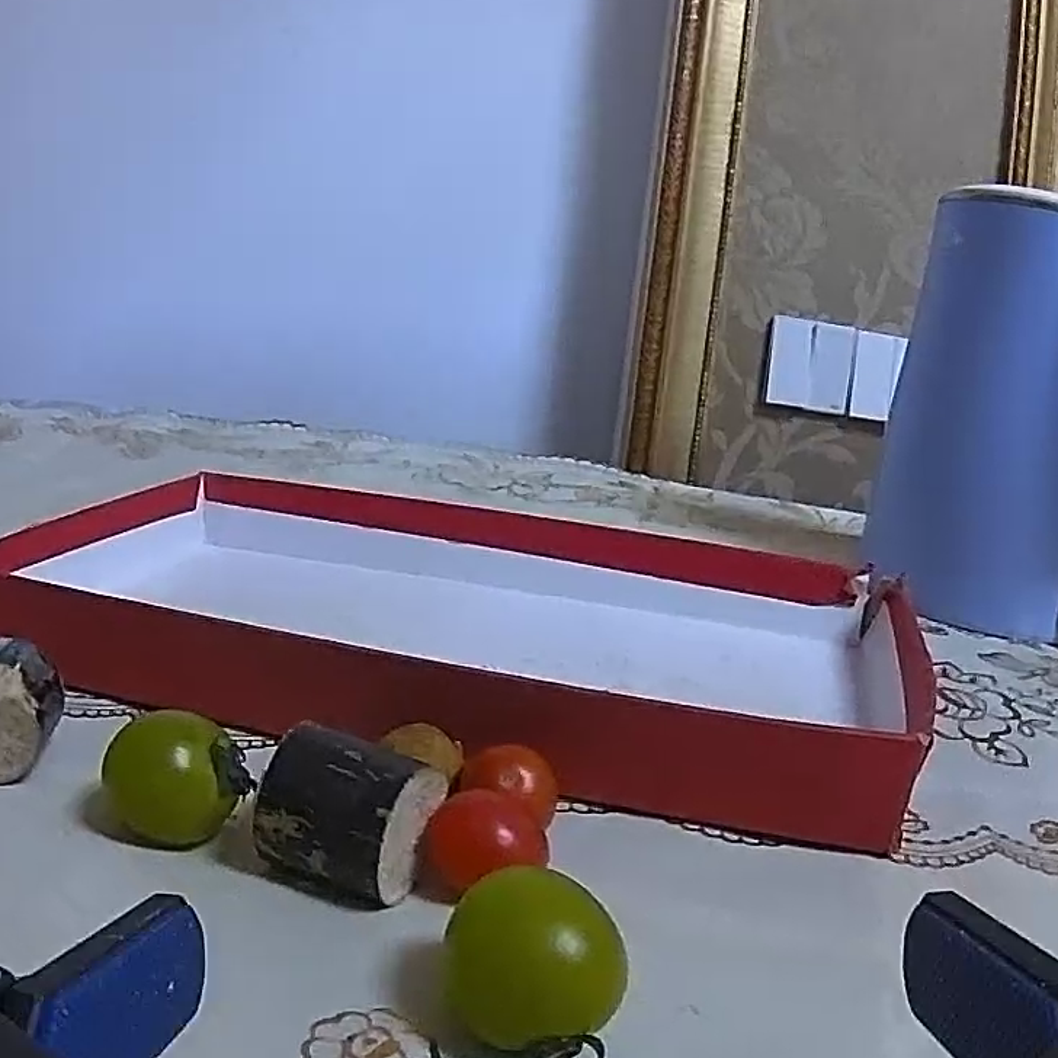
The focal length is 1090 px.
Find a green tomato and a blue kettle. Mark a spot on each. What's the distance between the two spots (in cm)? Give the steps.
Green tomato: pixel (536, 959), depth ≈ 18.7 cm
Blue kettle: pixel (1050, 426), depth ≈ 49.4 cm
Offset across the image ≈ 29.8 cm
Depth offset = 49.4 − 18.7 = 30.7 cm
Distance = √(offset across the image² + depth offset²) = √(29.8² + 30.7²) = 42.8 cm
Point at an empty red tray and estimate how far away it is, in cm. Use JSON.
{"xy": [430, 702], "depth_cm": 29.4}
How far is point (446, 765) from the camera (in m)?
0.273
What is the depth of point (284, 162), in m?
1.059
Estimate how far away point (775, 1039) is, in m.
0.206
